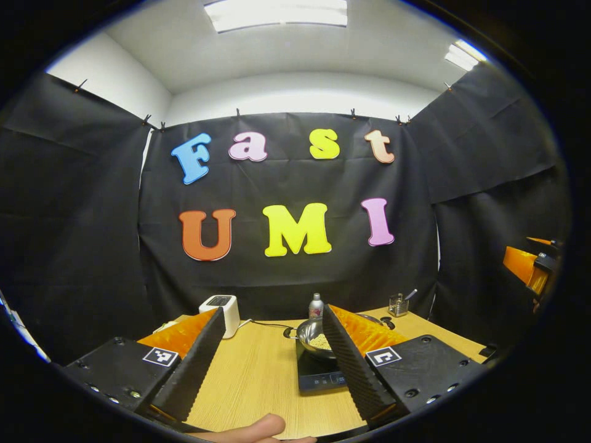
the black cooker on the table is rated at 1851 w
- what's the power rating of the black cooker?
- 1851 w
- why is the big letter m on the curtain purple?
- it's not purple, it's yellow
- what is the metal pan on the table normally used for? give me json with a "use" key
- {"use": "cooking food"}
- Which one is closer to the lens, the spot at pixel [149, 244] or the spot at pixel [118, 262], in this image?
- The spot at pixel [118, 262] is closer.
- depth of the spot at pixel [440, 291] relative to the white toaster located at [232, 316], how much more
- Just about 192 millimetres.
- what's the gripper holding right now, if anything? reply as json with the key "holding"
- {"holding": null}
